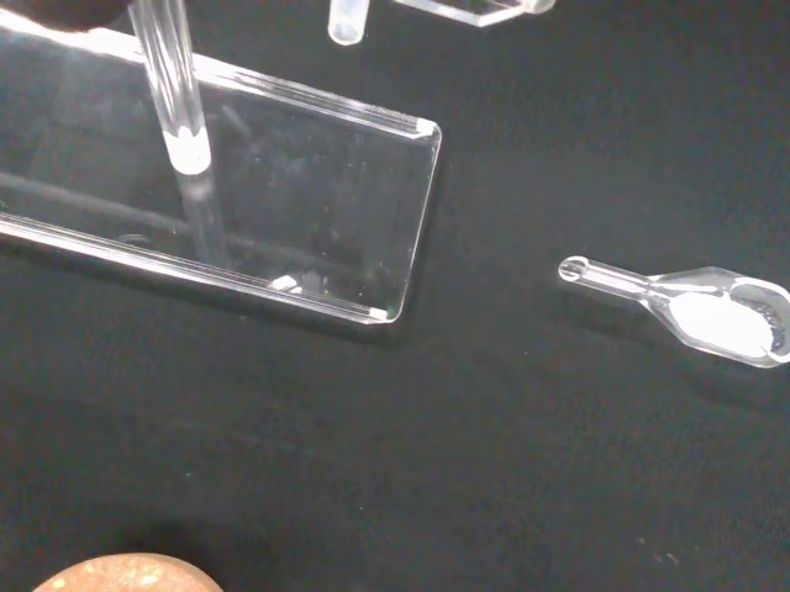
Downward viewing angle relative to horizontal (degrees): 70
